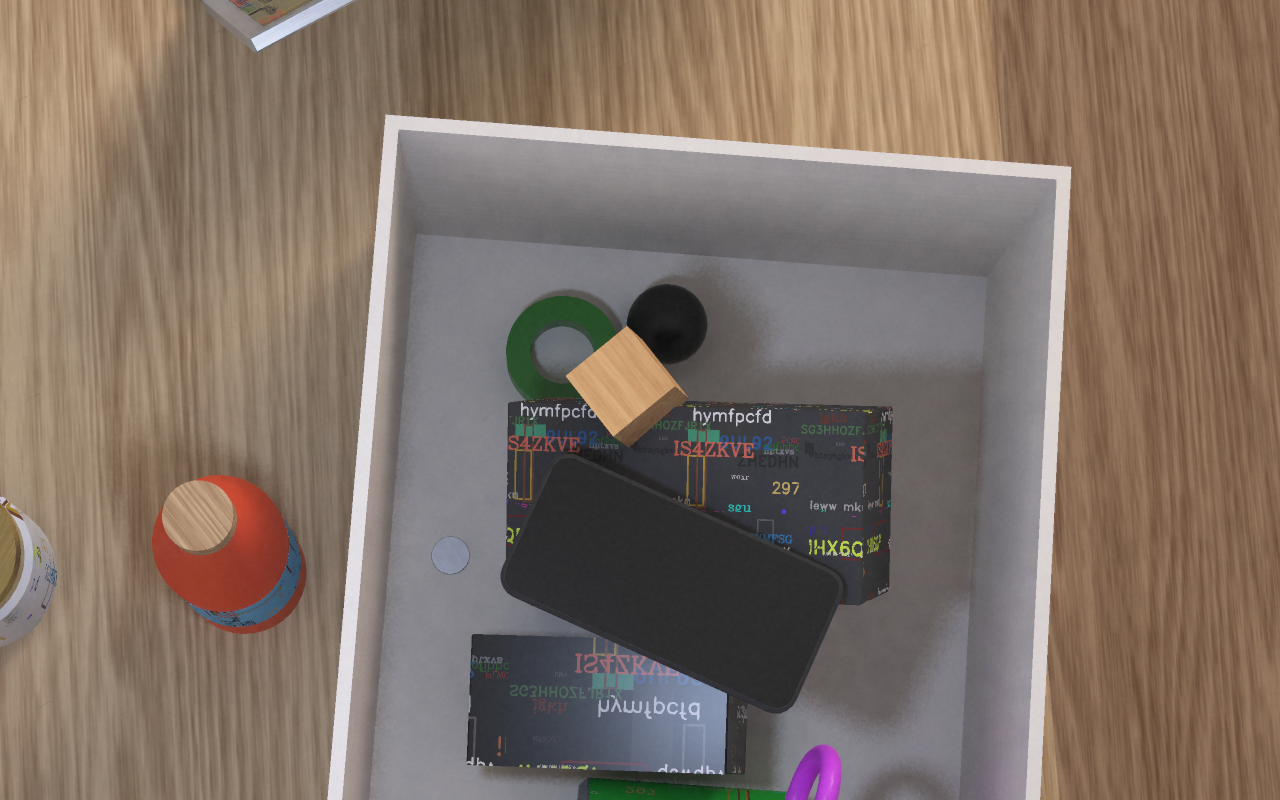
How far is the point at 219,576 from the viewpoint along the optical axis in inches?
55.68

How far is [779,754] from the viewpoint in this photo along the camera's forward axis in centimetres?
157.4

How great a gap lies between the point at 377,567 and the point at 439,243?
0.656 ft

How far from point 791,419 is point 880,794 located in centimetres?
23.3

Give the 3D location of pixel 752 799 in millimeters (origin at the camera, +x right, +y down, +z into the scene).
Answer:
(53, 188, 1514)

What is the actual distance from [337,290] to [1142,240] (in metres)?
1.01

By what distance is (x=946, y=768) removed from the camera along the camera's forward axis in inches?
62.04

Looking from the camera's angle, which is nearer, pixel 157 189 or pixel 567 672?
pixel 567 672

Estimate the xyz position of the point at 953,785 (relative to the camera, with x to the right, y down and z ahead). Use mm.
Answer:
(154, 189, 1575)

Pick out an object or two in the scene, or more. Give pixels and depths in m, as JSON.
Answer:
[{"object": "block", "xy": [626, 386], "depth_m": 1.429}, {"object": "box", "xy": [595, 709], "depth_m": 1.492}]

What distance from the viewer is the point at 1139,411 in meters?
2.44

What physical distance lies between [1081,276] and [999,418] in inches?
37.36

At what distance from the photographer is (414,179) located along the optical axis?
1.49m

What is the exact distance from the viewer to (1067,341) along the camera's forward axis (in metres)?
2.45

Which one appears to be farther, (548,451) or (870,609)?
(870,609)

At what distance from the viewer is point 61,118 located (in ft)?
5.30

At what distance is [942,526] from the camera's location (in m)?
1.59
